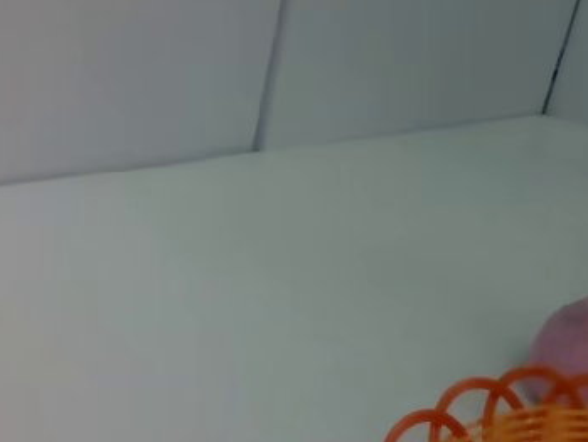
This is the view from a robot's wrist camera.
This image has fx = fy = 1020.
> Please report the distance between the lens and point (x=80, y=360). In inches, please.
It's roughly 15.1 inches from the lens.
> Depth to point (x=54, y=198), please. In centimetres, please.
Point (x=54, y=198) sits about 52.4 centimetres away.
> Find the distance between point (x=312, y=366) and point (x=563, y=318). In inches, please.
About 4.0 inches, straight-line.
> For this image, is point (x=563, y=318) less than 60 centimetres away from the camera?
Yes
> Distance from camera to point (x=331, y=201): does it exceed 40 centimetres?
Yes
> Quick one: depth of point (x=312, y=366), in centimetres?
I'd estimate 40.9 centimetres.
